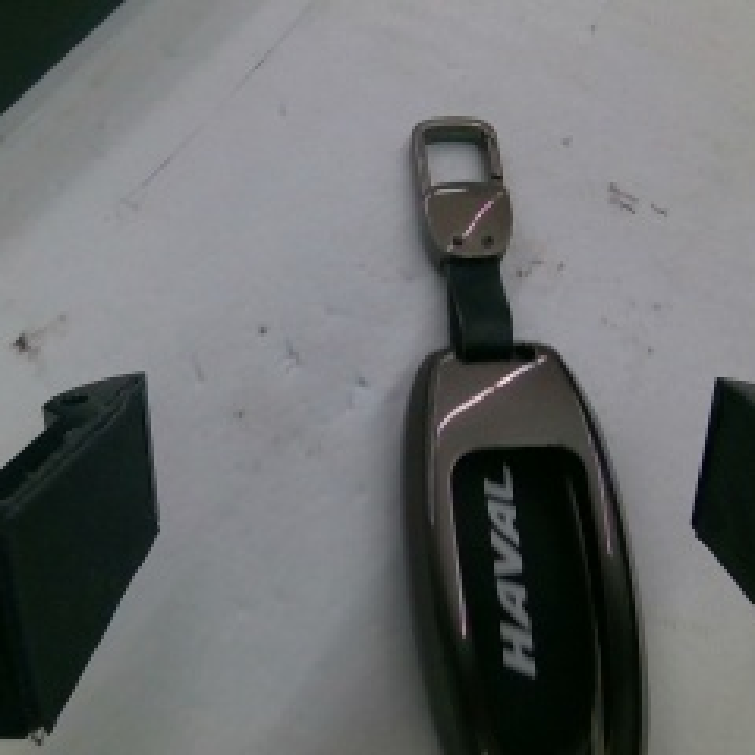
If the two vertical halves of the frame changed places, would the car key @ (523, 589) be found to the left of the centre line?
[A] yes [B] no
A

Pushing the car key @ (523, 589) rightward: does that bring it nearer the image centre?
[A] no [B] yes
A

